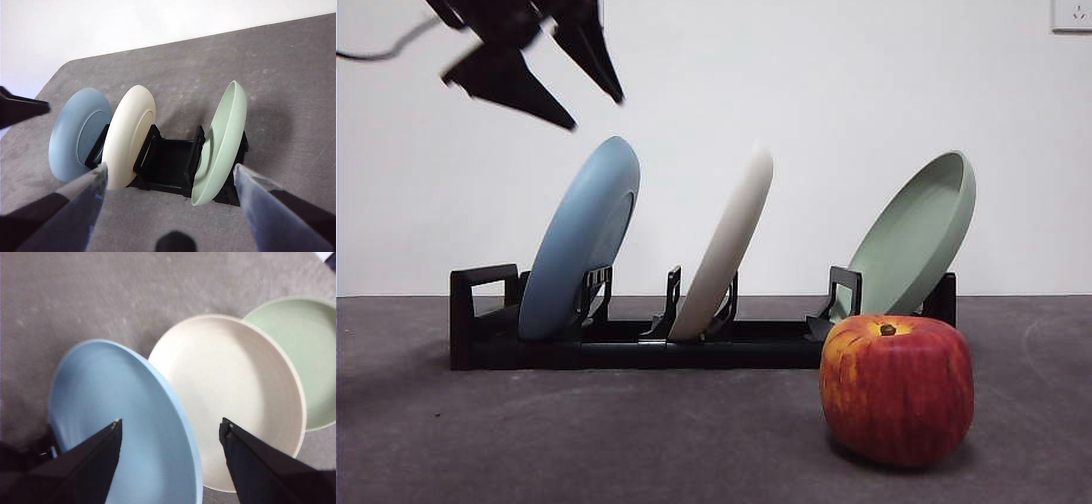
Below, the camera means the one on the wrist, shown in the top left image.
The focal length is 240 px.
Euclidean distance to the rack at (168, 162) from fingertips	36.4 cm
the blue plate at (71, 132) from gripper fingertips	33.9 cm
